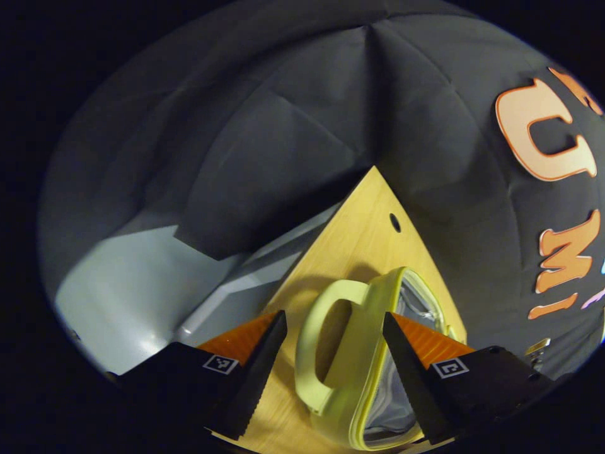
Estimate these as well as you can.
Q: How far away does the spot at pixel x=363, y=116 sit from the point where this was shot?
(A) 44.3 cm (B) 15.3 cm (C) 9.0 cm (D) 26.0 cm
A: A
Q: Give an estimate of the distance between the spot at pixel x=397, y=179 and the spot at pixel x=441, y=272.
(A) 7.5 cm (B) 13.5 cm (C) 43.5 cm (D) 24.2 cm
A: C
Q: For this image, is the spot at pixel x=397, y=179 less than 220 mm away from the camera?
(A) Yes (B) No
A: B
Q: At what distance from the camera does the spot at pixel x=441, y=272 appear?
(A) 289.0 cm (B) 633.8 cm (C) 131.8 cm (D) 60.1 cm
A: D
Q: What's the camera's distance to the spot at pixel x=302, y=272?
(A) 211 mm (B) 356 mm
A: A
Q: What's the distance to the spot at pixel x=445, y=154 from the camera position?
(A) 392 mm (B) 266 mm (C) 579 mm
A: A
